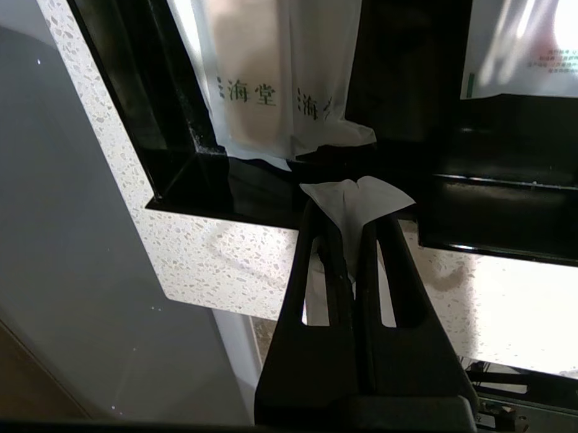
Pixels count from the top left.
Question: How far is the point at (492,190) from where the picture was taken in centimetres?
Answer: 17.7 centimeters.

Question: what's the real distance the point at (233,300) to the point at (285,152)
(in centimetres)
Answer: 17.3 centimeters.

Question: Can you tell me whether the point at (233,300) or the point at (350,81) is closer to the camera?
Answer: The point at (350,81).

